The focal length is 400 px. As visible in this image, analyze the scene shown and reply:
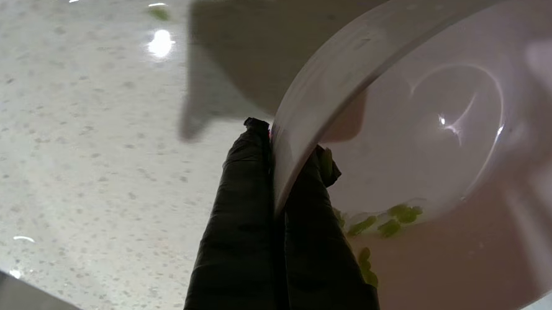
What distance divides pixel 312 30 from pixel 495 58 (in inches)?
3.17

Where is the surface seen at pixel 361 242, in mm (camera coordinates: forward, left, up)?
(178, -36, -38)

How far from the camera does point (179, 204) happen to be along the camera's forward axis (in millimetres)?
230

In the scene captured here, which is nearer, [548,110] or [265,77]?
[548,110]

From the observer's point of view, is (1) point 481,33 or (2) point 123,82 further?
(2) point 123,82

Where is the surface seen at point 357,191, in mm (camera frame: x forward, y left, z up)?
(174, -33, -15)

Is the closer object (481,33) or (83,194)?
(481,33)

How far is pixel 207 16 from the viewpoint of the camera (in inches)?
7.40

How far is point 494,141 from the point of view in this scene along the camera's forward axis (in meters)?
0.163

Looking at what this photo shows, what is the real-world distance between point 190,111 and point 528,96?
141 mm

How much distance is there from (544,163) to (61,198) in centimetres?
22.3

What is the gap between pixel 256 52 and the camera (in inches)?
7.81

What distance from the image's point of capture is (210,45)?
0.194m

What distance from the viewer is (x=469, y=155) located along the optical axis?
16.8cm

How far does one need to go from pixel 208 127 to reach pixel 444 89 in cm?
11.1

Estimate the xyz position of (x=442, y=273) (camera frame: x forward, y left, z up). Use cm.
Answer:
(17.0, -6.6, -4.8)

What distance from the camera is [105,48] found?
18.5 cm

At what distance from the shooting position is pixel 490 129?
162 mm

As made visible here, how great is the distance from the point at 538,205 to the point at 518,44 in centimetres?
5.9

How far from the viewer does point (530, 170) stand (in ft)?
0.522
